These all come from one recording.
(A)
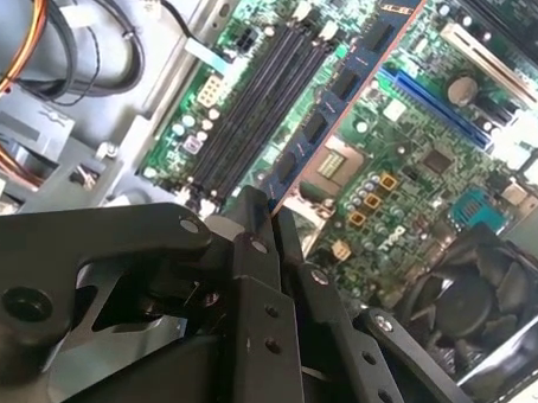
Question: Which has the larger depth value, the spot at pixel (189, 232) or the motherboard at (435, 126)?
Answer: the motherboard at (435, 126)

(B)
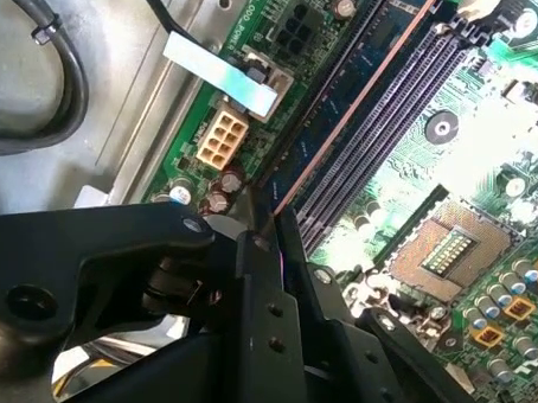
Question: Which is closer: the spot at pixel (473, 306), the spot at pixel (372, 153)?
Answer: the spot at pixel (372, 153)

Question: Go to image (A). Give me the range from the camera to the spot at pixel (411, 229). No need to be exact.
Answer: around 0.39 m

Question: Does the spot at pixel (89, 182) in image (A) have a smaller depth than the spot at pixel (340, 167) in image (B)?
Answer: no

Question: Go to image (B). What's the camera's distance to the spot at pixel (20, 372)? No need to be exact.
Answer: around 0.06 m

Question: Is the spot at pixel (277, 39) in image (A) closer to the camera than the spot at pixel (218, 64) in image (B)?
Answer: no

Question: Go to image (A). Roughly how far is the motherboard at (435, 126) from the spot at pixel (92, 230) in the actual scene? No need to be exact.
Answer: around 0.31 m

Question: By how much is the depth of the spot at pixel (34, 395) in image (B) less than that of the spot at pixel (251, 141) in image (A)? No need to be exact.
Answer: 0.28 m

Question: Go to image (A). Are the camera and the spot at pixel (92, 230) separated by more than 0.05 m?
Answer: yes

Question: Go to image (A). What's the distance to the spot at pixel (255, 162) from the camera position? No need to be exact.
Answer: around 0.36 m

